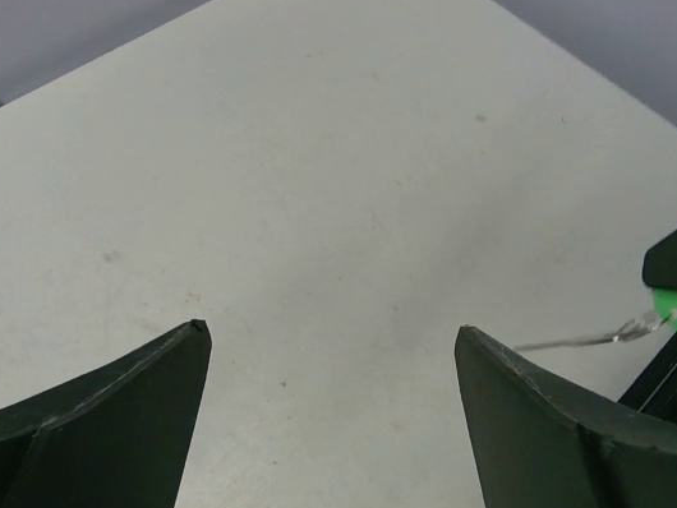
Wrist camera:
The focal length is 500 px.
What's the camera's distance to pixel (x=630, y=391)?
465 mm
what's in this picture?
two dark gripper fingers over a mostly bare, scuffed whitish surface, with something black and green and a thin, blurry silvery piece at the right edge.
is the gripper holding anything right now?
no, nothing between its fingers
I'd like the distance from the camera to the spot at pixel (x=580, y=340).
488 mm
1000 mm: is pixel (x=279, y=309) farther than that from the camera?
no
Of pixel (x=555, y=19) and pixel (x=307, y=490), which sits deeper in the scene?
pixel (x=555, y=19)
